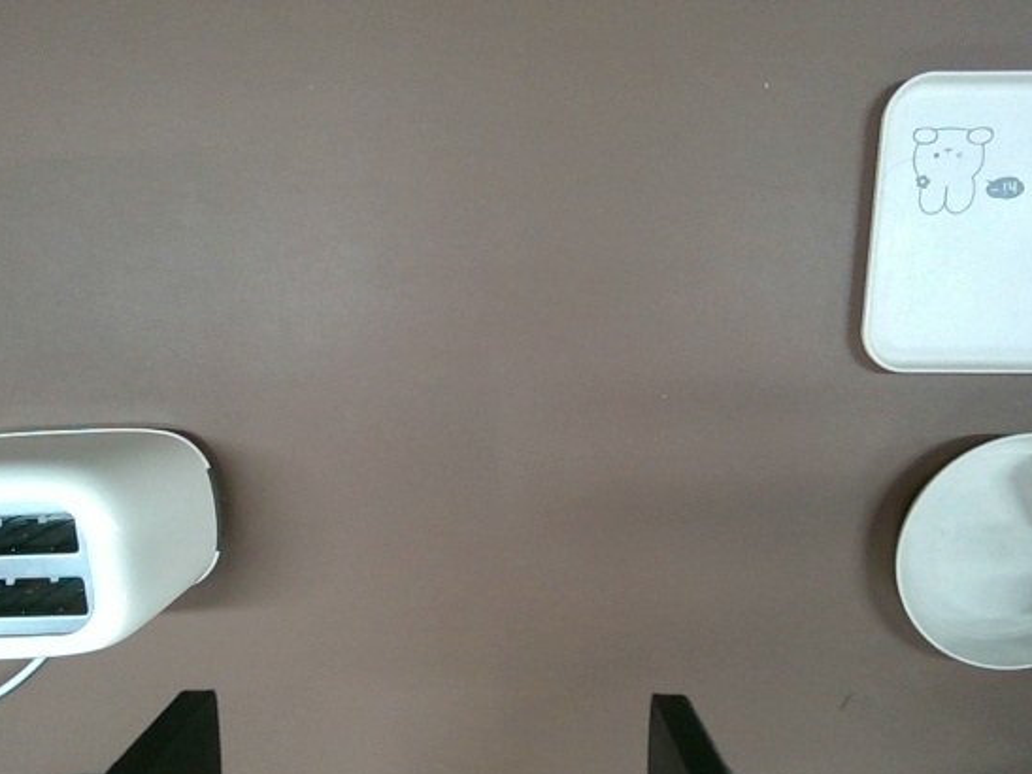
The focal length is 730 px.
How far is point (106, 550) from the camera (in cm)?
45.6
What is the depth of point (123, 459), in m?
0.507
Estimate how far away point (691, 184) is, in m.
0.561
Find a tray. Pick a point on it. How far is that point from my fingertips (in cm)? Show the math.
Where the fingertips would meet: pixel (433, 737), depth ≈ 16.4 cm
Tray: pixel (974, 208), depth ≈ 55.6 cm
Forward = object depth − fingertip depth = 55.6 − 16.4 = 39.2 cm
Right of the fingertips ≈ 39.0 cm
Down from the fingertips ≈ -25.6 cm
Straight-line distance = √(forward² + right² + down²) = √(39.2² + 39.0² + (-25.6)²) = 60.9 cm
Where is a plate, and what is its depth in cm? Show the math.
Position in the image: (987, 552)
Opposite edges: (986, 442), (986, 667)
Apparent size = 667 − 442 = 225 px
Real size ≈ 19.1 cm
Distance = focal length × real size ÷ apparent size = 730 × 19.1 ÷ 225 = 62.0 cm
